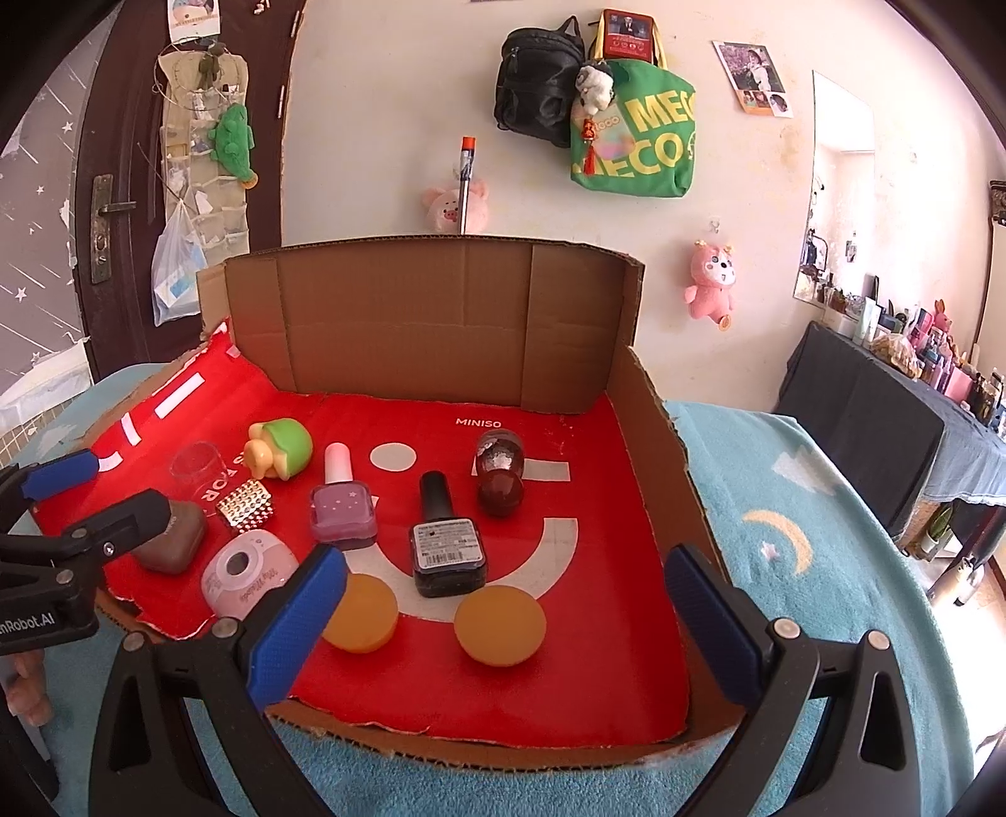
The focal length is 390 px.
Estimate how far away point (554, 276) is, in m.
0.26
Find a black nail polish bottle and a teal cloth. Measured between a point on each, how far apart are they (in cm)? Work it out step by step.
Black nail polish bottle: pixel (448, 557), depth ~ 16.5 cm
Teal cloth: pixel (739, 469), depth ~ 27.8 cm
Difference in the image plane ~ 22.2 cm
Depth difference = 27.8 - 16.5 = 11.3 cm
Distance = sqrt(difference in the image plane**2 + depth difference**2) = sqrt(22.2**2 + 11.3**2) = 24.9 cm
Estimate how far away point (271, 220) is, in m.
0.98
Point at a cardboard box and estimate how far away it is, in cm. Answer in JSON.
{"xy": [473, 318], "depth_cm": 28.0}
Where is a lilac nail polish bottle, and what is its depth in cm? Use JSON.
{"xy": [344, 520], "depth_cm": 17.8}
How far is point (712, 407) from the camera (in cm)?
37.3
